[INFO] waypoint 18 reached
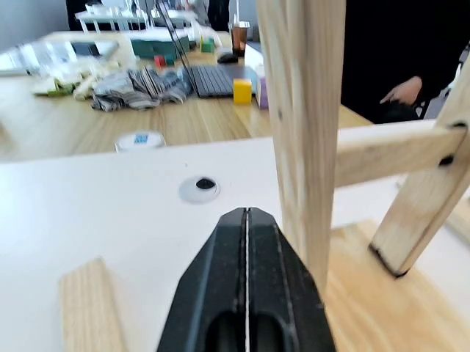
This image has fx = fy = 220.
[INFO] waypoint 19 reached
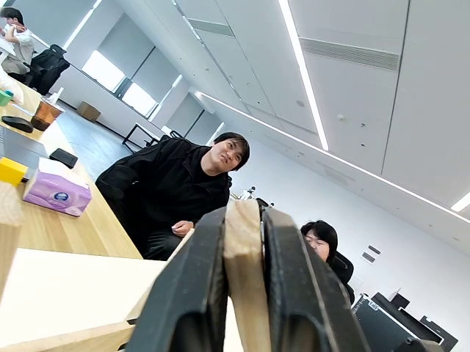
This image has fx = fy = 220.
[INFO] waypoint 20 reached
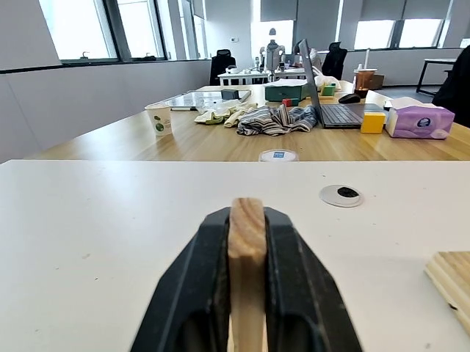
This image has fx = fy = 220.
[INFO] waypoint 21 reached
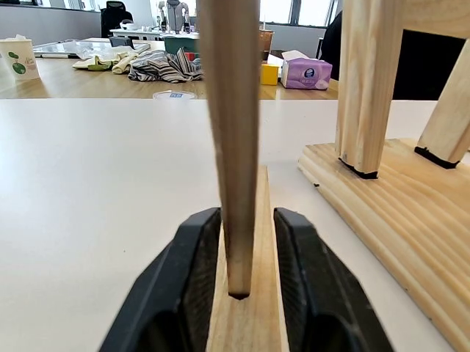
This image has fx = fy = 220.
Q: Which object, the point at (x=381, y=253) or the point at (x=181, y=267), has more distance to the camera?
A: The point at (x=381, y=253) is the farther one.
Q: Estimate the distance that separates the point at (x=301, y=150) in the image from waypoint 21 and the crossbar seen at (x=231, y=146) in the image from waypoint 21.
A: ~226 mm
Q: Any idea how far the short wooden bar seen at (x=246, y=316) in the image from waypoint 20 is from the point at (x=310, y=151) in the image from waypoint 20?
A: That's roughly 425 mm.
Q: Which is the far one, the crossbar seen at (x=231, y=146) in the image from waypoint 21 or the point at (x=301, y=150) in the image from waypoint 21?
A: That's the point at (x=301, y=150) in the image from waypoint 21.
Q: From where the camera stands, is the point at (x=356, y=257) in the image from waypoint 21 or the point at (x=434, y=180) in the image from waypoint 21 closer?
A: The point at (x=356, y=257) in the image from waypoint 21, I think.
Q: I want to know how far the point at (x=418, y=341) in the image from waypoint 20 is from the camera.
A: It's about 145 mm away.
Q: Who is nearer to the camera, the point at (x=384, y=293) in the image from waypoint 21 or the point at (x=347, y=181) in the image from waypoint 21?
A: The point at (x=384, y=293) in the image from waypoint 21, by the look of it.
